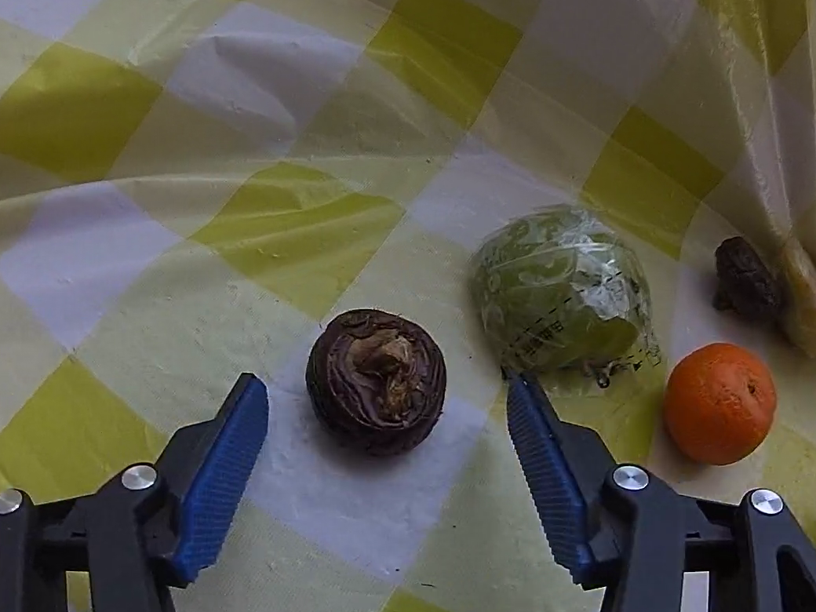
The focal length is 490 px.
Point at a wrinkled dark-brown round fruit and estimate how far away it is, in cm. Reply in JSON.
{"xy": [377, 382], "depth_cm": 11.4}
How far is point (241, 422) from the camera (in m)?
0.098
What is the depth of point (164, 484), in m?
0.071
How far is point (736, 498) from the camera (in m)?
0.124
